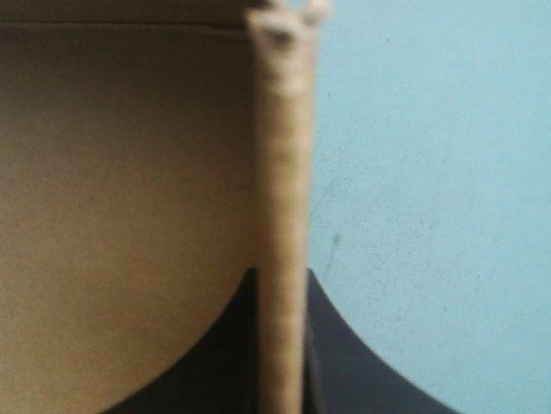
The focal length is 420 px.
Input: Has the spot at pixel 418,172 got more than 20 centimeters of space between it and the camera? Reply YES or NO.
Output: YES.
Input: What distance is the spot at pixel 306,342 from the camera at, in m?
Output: 0.083 meters.
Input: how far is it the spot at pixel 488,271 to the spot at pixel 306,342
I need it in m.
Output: 0.363 meters.
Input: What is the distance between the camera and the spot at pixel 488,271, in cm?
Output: 39.0 centimeters.
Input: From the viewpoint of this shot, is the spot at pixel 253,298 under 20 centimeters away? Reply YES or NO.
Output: YES.
